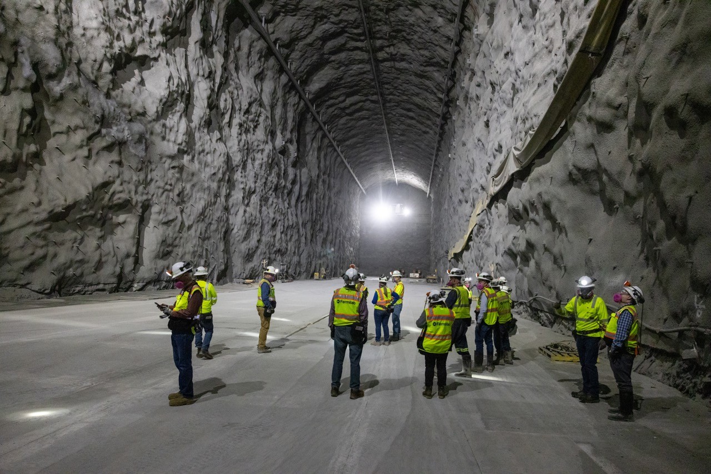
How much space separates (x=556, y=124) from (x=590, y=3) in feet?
8.06

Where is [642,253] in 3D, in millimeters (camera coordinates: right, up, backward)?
(4652, -270, -6398)

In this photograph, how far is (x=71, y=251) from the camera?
11.2 m

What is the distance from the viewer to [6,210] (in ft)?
32.2

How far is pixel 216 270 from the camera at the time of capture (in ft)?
57.7

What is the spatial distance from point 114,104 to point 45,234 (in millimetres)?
4761

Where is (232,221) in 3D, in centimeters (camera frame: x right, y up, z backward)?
(-595, 75, -1908)

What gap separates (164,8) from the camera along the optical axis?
47.2ft

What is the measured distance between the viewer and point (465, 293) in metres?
6.77

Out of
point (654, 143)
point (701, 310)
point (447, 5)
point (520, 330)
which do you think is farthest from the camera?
point (447, 5)

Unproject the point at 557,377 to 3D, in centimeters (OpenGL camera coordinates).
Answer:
(324, -224, -632)

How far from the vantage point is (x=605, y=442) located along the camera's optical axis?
3.95 m

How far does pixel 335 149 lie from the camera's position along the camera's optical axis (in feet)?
109

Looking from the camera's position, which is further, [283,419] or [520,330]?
[520,330]

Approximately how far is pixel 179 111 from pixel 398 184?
3908 cm

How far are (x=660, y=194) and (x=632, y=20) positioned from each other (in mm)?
3229

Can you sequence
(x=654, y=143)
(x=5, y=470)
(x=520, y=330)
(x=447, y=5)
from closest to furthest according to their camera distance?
(x=5, y=470), (x=654, y=143), (x=520, y=330), (x=447, y=5)

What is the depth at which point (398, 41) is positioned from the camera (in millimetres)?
20750

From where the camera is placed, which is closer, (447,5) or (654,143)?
(654,143)

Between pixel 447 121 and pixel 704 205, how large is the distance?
22.4 metres

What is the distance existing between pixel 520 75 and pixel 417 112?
16.0 m

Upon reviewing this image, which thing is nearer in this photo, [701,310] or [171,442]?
[171,442]

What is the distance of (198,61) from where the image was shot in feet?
53.8
